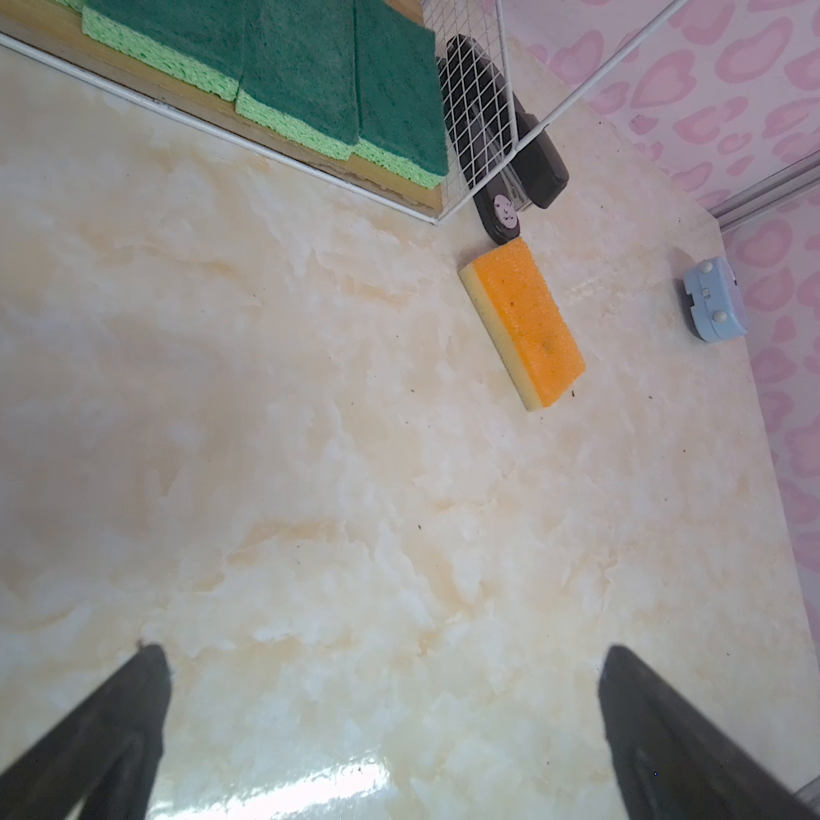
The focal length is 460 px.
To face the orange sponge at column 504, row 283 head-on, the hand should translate 3.8 inches right and 0.5 inches up.
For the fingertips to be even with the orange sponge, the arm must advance 11.2 inches.
